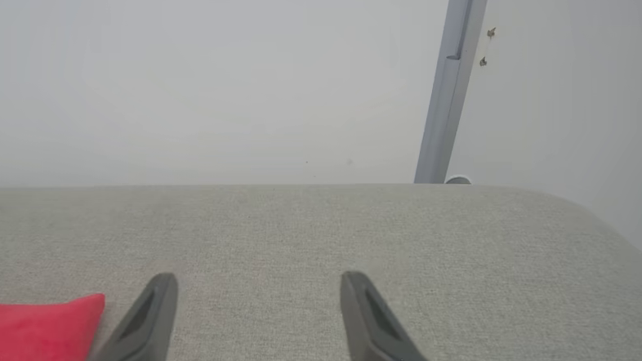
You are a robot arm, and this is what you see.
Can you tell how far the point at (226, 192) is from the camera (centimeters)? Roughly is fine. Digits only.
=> 43
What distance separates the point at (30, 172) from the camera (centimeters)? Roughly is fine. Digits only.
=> 60
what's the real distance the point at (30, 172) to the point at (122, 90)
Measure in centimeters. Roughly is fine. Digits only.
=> 23
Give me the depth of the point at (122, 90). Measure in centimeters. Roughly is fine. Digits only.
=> 56
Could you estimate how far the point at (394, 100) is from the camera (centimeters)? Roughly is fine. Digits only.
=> 62
